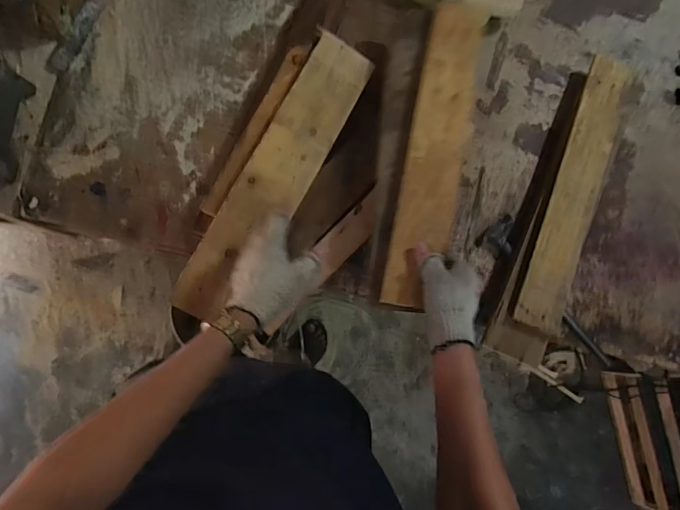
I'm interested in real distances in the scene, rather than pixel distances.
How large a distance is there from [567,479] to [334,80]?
1.393 m

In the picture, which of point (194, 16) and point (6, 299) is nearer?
point (194, 16)

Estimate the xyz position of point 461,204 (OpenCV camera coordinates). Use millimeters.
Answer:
(205, -83, 683)

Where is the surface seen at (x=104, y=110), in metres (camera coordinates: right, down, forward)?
(-0.368, -0.224, 0.655)

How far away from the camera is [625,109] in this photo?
69.9 cm

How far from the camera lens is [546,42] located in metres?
0.735

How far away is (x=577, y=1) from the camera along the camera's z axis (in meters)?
0.743

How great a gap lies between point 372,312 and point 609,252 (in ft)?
2.526

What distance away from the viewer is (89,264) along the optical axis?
1.312 metres

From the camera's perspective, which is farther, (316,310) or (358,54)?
(316,310)

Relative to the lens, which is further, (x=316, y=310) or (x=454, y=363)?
(x=316, y=310)

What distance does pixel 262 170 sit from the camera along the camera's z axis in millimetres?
621

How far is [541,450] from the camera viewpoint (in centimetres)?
128.7

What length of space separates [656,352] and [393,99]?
596mm

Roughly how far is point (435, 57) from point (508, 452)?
1.193 metres

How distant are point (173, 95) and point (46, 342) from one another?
1.036 meters

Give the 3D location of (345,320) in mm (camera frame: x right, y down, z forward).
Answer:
(18, 221, 1347)

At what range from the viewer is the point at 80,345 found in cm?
128.3

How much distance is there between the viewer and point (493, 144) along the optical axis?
701 mm

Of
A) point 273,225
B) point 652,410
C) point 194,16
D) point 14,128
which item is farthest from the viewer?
point 652,410

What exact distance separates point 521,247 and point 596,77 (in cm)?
32.7

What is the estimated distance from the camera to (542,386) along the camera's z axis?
4.241ft

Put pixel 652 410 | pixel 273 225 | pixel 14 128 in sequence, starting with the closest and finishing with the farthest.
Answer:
1. pixel 273 225
2. pixel 14 128
3. pixel 652 410
